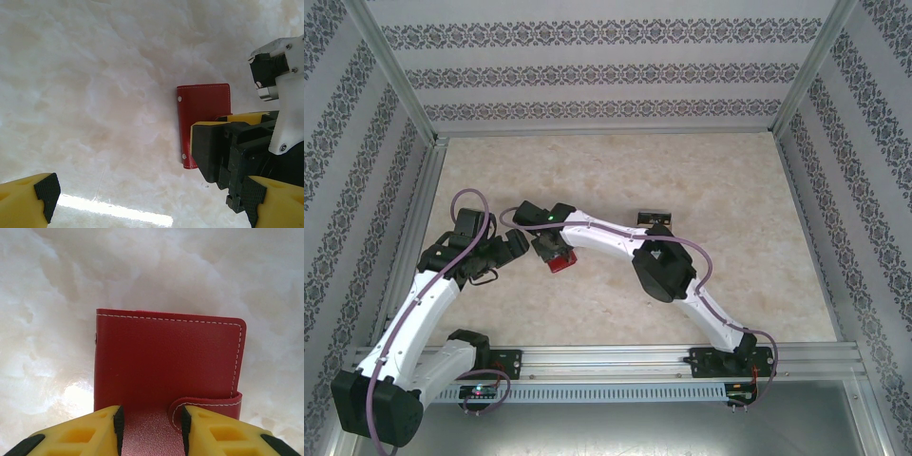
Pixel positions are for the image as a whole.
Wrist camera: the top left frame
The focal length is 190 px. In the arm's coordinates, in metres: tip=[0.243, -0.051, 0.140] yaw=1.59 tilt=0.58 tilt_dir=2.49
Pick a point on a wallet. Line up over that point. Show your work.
Wallet: at (202, 109)
Going straight down, the gripper lands at: (107, 144)
Offset right in the picture ≈ 0.114 m
Offset up in the picture ≈ 0.041 m
Picture right, in the arm's axes = (cos(yaw), sin(yaw)) = (cos(1.59), sin(1.59)) = (-0.019, 1.000)
Picture up, in the arm's axes = (-sin(yaw), cos(yaw)) = (-1.000, -0.019)
Move = offset right · picture right + offset up · picture up = 0.114 · (-0.019, 1.000) + 0.041 · (-1.000, -0.019) = (-0.043, 0.113) m
Target = tip + move = (0.243, -0.051) + (-0.043, 0.113) = (0.200, 0.062) m
Length of the move = √((-0.043)² + 0.113²) = 0.121 m
Lined up to begin with (within 0.02 m)? 0.121 ≥ 0.02, so no
